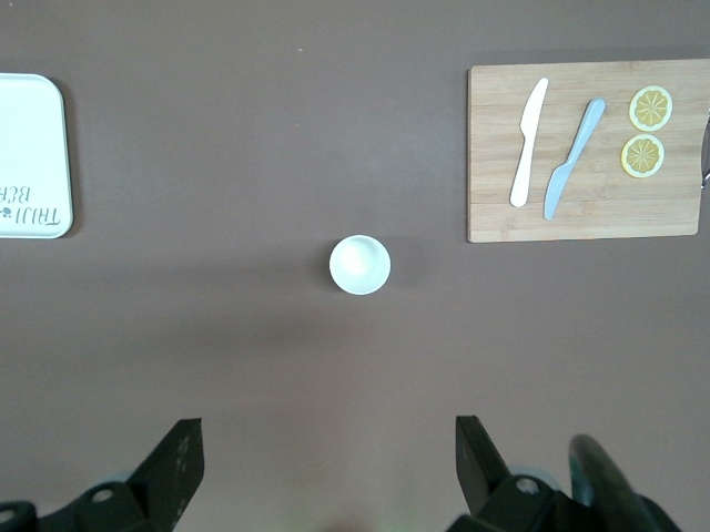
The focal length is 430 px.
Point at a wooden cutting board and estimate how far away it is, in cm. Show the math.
Pixel: (605, 204)
Edges: (586, 63), (591, 237)
Apparent span = √((591 − 586)² + (237 − 63)²) = 174 px
Actual span ≈ 23.8 cm
Depth = focal length × actual span ÷ apparent span = 430 × 23.8 ÷ 174 = 58.8 cm
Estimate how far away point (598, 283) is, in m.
0.64
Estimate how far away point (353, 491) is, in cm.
68.6
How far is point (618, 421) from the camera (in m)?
0.67
